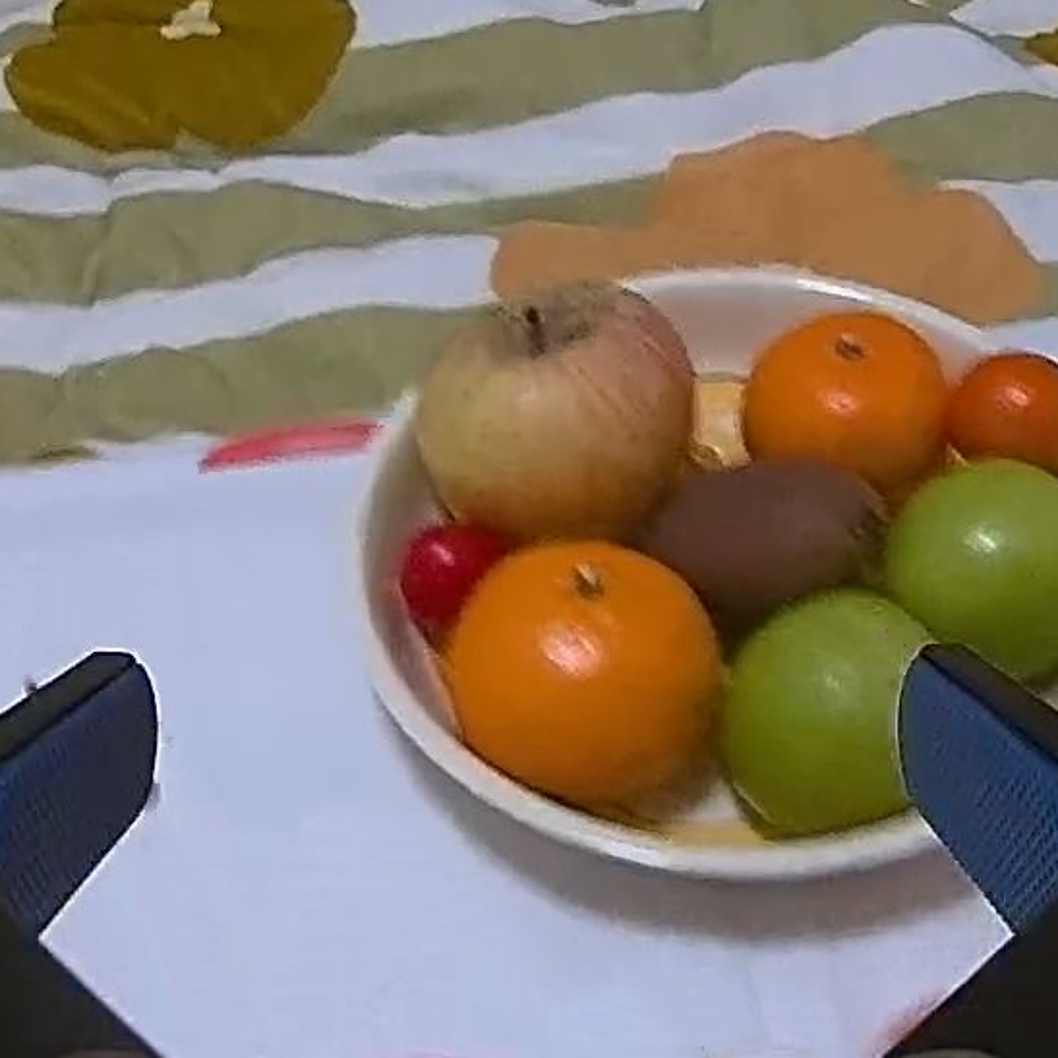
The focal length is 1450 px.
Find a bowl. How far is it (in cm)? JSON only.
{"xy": [724, 308], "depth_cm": 42.8}
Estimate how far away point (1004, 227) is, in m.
0.767
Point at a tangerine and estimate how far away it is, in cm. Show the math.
Position in the image: (585, 658)
Endpoints: (462, 613), (713, 729)
Size in the image = sqrt((713 - 462)^2 + (729 - 613)^2) = 277 px
Real size: about 6.1 cm
Distance = focal length * real size / size in the image = 1450 * 6.1 / 277 = 31.9 cm
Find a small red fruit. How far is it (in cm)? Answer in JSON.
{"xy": [445, 561], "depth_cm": 34.4}
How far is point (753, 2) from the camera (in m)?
0.907
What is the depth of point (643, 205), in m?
0.818
